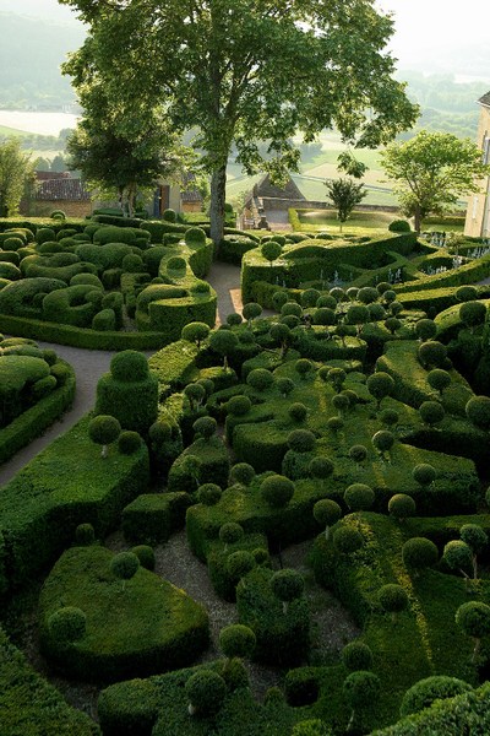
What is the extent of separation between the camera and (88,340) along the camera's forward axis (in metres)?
26.8

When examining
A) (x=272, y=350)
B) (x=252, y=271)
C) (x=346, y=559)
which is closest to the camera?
(x=346, y=559)

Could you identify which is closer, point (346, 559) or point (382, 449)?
point (346, 559)

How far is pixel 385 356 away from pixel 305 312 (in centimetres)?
488

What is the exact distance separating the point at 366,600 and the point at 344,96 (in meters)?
26.4

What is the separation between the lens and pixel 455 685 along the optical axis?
9.86 meters

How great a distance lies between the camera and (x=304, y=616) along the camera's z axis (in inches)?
517

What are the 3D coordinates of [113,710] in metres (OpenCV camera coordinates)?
(-2.03, 5.28, 11.38)

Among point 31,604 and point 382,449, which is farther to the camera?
point 382,449

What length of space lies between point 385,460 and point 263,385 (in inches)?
188

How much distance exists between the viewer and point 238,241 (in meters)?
40.2

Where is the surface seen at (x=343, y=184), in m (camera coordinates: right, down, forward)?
(6.28, -11.67, 46.97)

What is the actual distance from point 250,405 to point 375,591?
747 cm

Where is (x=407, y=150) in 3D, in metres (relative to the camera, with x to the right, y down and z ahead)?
(10.37, -13.90, 47.12)

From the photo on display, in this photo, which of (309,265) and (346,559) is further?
(309,265)

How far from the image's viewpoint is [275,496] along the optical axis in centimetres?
1559

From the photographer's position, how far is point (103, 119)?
39.9 meters

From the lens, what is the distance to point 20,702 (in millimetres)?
11094

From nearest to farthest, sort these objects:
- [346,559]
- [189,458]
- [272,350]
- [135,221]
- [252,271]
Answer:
[346,559]
[189,458]
[272,350]
[252,271]
[135,221]

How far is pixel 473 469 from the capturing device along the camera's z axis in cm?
1720

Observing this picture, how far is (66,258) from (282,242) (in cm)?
1129

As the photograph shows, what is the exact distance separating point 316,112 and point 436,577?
25540 mm

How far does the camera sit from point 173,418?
63.9 ft
